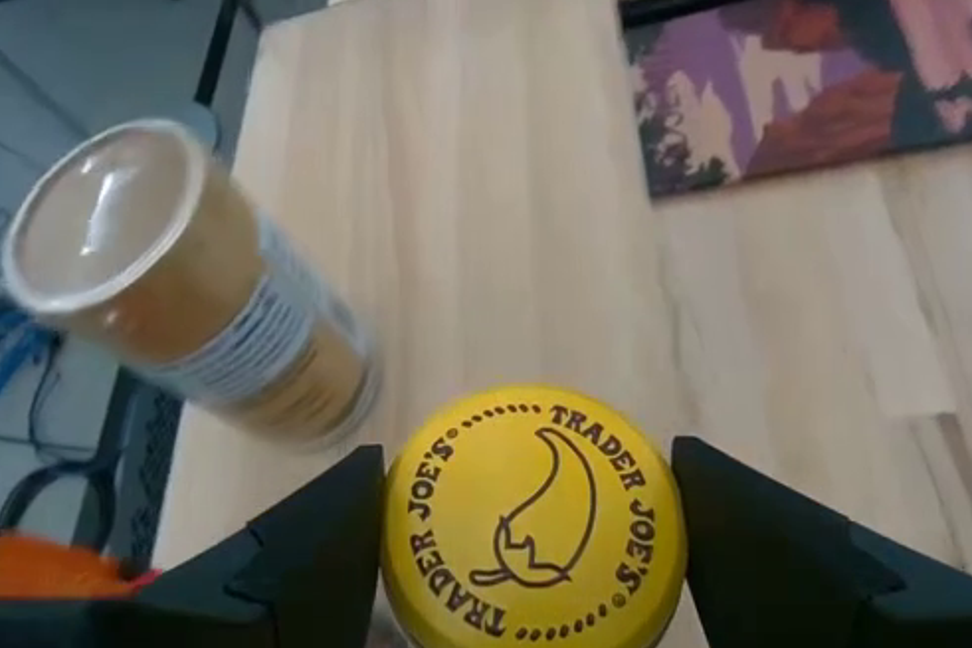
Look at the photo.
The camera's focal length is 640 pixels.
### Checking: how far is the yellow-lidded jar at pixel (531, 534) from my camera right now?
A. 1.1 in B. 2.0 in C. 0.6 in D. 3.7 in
D. 3.7 in

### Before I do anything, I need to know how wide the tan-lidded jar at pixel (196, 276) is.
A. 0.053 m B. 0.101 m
A. 0.053 m

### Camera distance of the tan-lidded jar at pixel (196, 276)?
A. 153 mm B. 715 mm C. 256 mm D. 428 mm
A. 153 mm

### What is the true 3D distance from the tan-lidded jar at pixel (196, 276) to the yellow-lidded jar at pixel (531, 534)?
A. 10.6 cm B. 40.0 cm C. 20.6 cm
A. 10.6 cm

